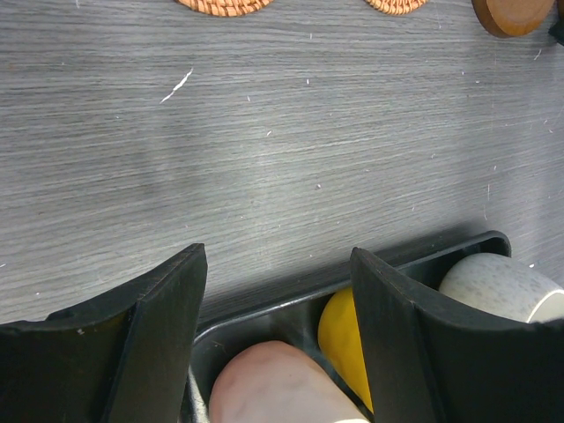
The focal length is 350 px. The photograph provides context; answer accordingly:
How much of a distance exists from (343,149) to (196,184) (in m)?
0.108

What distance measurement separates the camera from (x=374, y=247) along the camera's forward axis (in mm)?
288

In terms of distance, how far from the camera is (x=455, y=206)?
32.5cm

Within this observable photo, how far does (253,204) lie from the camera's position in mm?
227

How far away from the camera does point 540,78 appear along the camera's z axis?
33.8 cm

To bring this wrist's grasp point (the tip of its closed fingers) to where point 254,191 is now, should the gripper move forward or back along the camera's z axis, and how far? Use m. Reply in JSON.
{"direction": "forward", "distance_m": 0.075}

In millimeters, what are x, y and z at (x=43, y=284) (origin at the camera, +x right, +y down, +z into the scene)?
(-126, 38, 181)

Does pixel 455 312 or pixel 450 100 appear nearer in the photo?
pixel 455 312

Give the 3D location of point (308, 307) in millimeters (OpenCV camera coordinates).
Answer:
(21, 74, 269)

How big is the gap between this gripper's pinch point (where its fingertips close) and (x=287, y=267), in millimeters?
105

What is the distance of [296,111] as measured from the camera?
0.224 metres

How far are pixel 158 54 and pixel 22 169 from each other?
88mm

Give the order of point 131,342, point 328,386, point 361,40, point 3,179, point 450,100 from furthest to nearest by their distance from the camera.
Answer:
point 450,100, point 361,40, point 328,386, point 3,179, point 131,342

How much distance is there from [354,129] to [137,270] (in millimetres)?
173

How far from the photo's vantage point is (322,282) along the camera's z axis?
27.1cm

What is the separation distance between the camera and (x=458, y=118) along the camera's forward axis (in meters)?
0.298

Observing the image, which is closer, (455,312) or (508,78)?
(455,312)

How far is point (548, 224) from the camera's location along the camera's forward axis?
0.418 metres

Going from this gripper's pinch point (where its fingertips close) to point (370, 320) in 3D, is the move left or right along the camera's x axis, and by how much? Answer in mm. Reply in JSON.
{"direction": "right", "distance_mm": 32}

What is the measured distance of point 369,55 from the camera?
24.0 centimetres

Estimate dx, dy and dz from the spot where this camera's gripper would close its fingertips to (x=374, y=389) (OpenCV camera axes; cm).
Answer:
(3.2, 4.0, -3.9)

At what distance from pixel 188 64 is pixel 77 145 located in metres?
0.071

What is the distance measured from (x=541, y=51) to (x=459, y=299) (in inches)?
9.86

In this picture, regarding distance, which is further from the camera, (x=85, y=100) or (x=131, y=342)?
(x=85, y=100)

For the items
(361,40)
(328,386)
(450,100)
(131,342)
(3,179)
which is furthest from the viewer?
(450,100)

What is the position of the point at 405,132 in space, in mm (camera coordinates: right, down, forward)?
(98, -64, 273)

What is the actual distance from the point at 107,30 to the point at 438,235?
301 mm
